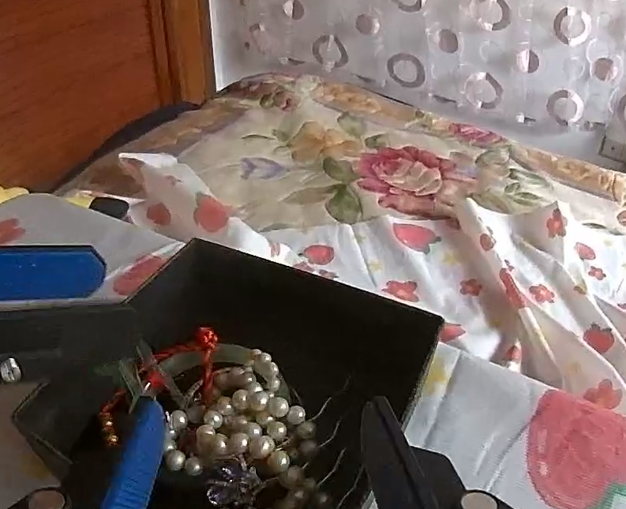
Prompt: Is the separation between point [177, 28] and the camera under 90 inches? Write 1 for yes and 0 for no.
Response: 1

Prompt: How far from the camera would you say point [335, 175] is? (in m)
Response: 0.951 metres

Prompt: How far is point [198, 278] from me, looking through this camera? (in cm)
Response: 23.9 centimetres

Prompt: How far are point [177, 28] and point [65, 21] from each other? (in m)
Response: 0.365 metres

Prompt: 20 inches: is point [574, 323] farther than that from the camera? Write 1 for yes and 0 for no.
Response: 1

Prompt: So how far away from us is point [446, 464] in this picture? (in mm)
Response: 92 millimetres

